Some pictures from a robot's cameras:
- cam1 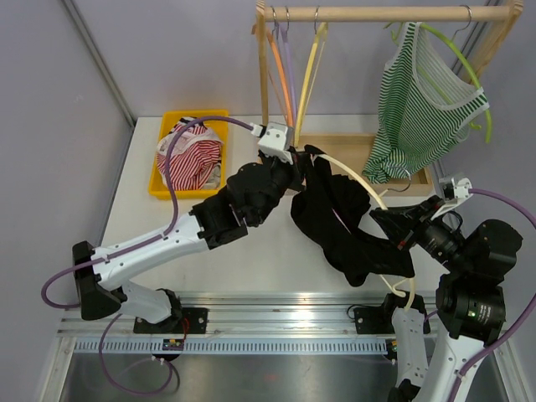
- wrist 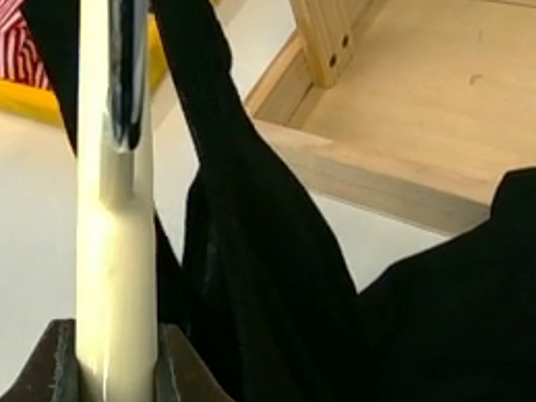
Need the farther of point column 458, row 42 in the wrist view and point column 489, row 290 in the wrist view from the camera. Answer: point column 458, row 42 in the wrist view
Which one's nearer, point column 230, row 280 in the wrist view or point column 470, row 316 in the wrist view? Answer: point column 230, row 280 in the wrist view
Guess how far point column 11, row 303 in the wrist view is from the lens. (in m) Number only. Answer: 0.641
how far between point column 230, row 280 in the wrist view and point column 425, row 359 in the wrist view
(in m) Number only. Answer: 0.292
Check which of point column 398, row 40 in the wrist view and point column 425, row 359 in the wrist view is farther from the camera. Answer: point column 398, row 40 in the wrist view
